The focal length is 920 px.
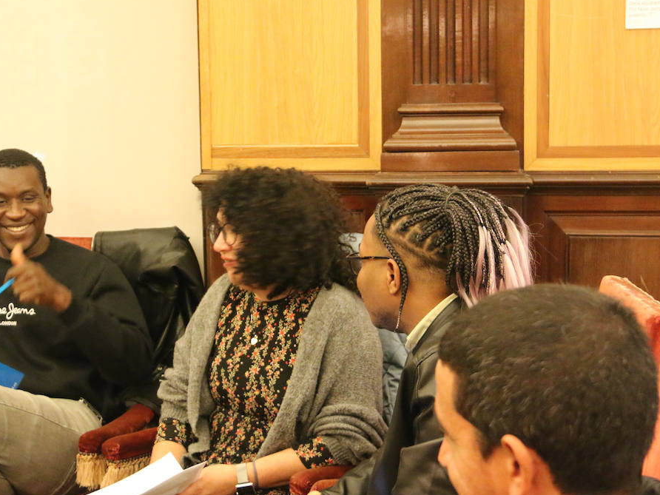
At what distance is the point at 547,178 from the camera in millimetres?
2750

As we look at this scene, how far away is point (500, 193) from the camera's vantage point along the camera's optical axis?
2732 mm

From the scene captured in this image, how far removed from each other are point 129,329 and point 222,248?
614 millimetres

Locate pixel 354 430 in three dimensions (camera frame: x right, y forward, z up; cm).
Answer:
(6, 214, -42)

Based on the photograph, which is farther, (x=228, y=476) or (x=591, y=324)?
(x=228, y=476)

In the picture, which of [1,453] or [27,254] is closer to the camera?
[1,453]

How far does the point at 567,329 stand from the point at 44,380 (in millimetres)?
2088

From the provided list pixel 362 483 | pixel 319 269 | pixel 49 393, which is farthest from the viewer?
pixel 49 393

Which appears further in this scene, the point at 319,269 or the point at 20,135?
the point at 20,135

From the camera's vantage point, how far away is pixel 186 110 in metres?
3.38

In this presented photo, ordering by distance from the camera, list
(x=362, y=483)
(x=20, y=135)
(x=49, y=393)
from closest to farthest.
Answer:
(x=362, y=483), (x=49, y=393), (x=20, y=135)

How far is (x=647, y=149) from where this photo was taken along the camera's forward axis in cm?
274

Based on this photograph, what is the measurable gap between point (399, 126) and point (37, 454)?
1.43m

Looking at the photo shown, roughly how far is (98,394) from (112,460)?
1.64ft

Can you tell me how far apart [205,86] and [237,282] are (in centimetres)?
89

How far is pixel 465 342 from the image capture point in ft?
3.56

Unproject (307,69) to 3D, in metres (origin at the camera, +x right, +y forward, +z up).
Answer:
(-0.07, 2.86, 0.56)

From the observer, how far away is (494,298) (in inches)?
43.7

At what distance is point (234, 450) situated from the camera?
7.37 ft

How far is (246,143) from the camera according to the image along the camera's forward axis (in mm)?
2922

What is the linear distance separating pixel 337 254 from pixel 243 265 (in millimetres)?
267

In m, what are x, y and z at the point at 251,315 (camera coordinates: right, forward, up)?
(-0.20, 2.34, -0.17)

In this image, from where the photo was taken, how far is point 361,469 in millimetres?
1948
